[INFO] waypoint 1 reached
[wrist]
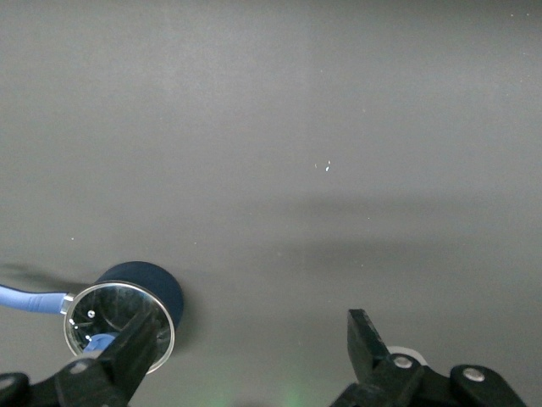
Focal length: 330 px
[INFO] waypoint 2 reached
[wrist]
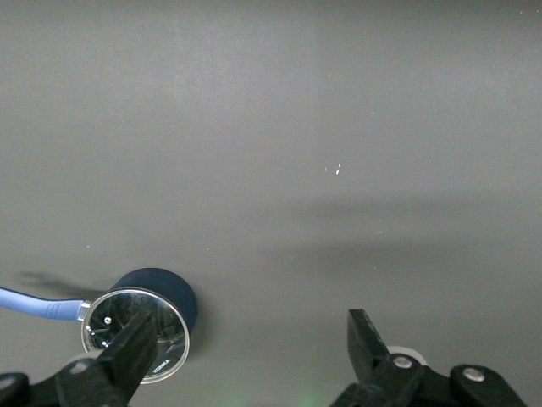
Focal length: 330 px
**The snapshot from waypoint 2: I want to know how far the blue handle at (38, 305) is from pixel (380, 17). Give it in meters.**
about 0.666 metres

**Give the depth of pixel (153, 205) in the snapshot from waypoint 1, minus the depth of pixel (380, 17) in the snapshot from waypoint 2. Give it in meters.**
0.072 metres

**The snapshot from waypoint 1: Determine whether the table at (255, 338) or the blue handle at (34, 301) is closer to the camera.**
the blue handle

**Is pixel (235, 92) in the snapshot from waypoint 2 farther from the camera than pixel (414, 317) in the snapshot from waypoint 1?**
no

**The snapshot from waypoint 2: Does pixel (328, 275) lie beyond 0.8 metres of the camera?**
no

